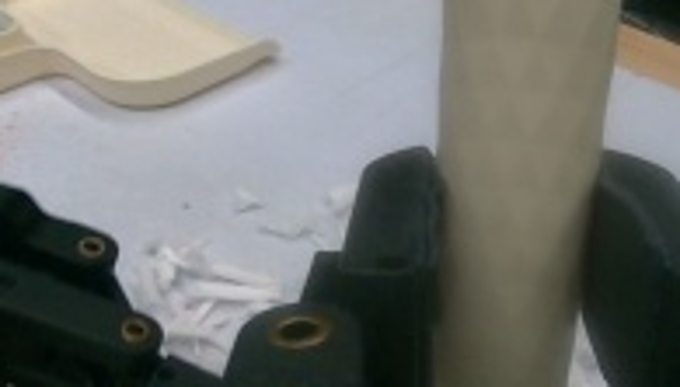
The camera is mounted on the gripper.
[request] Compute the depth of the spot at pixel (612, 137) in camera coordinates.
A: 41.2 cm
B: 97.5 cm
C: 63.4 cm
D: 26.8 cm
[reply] A
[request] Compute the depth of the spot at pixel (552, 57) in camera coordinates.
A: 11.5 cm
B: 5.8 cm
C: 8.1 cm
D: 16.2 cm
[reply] C
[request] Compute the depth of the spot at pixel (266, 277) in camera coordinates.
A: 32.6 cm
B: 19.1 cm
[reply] A
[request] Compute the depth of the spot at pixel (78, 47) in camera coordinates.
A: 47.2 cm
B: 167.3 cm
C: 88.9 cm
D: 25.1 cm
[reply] A
